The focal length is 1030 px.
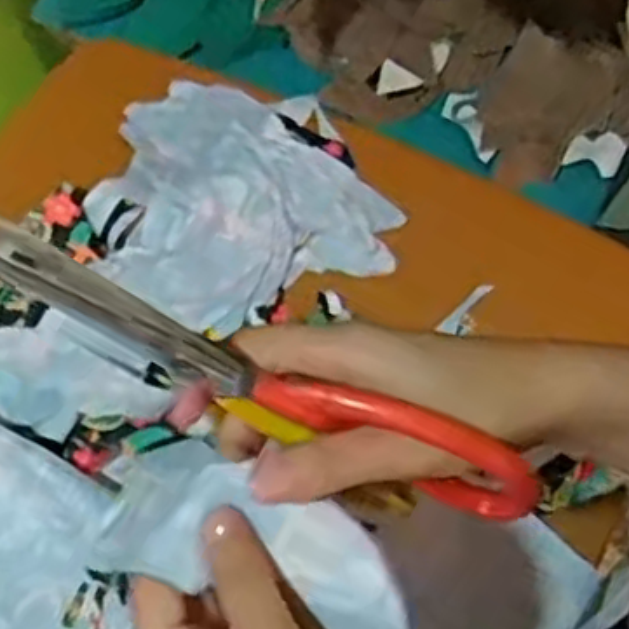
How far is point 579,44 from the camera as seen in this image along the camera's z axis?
0.789 metres

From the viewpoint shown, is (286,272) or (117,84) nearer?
(286,272)

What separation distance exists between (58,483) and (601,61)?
50.3 centimetres

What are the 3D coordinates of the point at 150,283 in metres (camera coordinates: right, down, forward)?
(-0.102, -0.020, 0.657)

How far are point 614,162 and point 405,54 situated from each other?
0.189 m

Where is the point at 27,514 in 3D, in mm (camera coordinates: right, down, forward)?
(-162, 113, 598)

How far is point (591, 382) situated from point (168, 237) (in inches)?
14.37

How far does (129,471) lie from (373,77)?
382 millimetres

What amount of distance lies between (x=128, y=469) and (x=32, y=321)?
113 millimetres

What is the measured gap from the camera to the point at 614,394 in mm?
354

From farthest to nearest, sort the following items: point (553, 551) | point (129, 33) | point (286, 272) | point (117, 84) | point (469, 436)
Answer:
point (129, 33)
point (117, 84)
point (286, 272)
point (553, 551)
point (469, 436)

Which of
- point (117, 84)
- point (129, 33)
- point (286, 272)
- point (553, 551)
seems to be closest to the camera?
point (553, 551)

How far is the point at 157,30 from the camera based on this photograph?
2.898ft

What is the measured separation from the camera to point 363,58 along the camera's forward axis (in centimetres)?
81.8

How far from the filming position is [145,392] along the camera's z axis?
24.73 inches

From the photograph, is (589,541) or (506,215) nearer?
(589,541)

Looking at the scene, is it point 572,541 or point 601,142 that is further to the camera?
point 601,142

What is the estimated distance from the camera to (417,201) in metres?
0.671

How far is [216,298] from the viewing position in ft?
2.136

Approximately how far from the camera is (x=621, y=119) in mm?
767

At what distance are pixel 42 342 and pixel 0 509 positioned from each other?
0.331 feet

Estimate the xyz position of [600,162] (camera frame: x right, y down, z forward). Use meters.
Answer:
(0.215, -0.114, 0.764)

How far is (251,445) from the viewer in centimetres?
38.2
